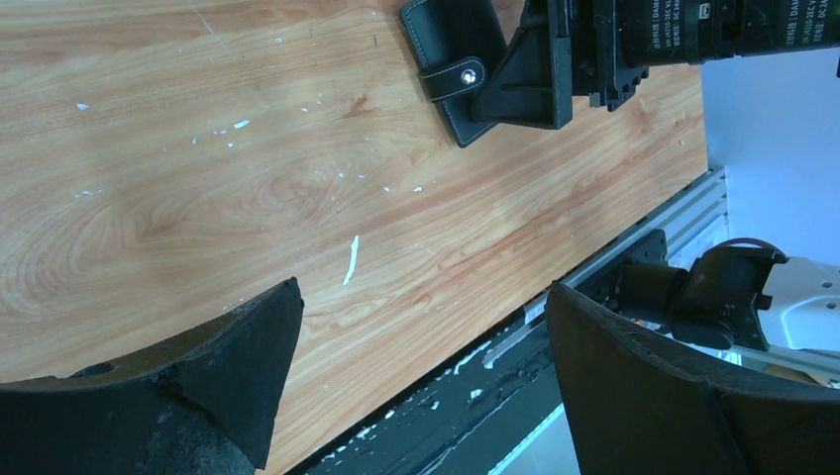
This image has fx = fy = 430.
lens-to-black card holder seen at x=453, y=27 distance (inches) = 11.7
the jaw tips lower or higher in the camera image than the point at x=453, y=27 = lower
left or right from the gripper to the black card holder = right
